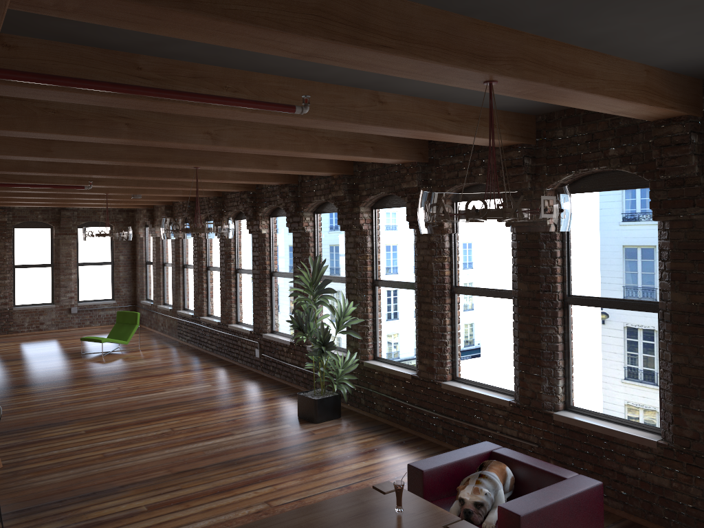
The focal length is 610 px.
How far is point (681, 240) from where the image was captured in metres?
4.54

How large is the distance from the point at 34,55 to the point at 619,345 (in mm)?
4777

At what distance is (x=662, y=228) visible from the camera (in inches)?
185

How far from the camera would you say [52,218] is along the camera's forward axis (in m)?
15.6

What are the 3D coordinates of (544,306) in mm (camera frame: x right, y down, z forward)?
(1763, 646, 5588)

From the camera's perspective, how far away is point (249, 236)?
11.2 metres

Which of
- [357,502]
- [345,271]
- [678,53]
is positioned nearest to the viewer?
[678,53]

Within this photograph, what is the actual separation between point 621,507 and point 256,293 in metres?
6.85

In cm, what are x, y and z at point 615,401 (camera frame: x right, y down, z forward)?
(224, 141, 518)

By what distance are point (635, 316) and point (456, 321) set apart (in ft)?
6.90

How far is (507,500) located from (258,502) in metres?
2.15

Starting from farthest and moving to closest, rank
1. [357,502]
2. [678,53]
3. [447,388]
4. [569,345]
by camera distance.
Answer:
1. [447,388]
2. [569,345]
3. [357,502]
4. [678,53]

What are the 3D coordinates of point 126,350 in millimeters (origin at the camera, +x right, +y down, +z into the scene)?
(-4738, 2400, 12776)

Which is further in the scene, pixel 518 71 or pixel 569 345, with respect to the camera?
pixel 569 345

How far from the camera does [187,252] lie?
13.9 m

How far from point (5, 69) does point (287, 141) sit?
3.25m

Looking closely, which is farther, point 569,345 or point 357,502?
point 569,345

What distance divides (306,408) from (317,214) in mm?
2920

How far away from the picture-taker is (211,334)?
40.2ft

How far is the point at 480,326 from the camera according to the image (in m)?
6.45

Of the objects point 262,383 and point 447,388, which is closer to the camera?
point 447,388

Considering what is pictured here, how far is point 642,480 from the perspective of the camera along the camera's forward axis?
4815 millimetres

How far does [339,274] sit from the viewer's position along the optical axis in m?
8.73
